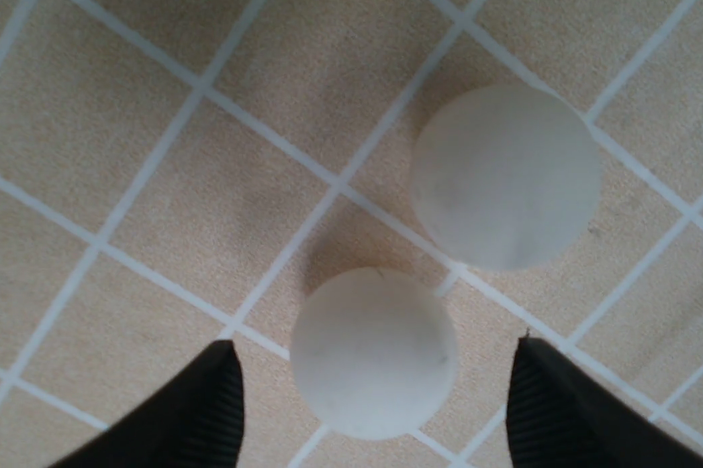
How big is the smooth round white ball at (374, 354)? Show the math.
True span ≈ 3.8 cm
Endpoints: (313, 293), (434, 413)
Span in pixels = √((434 − 313)² + (413 − 293)²) = 170 px
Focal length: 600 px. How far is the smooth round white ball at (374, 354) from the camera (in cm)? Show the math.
Distance from the camera = focal length × true span / span in pixels = 600 × 3.8 / 170 = 13.4 cm
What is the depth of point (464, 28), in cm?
13.8
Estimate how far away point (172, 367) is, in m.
0.164
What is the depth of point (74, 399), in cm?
16.5
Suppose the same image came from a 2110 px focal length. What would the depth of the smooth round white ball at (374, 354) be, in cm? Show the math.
Distance from the camera = focal length × true span / span in pixels = 2110 × 3.8 / 170 = 47.2 cm
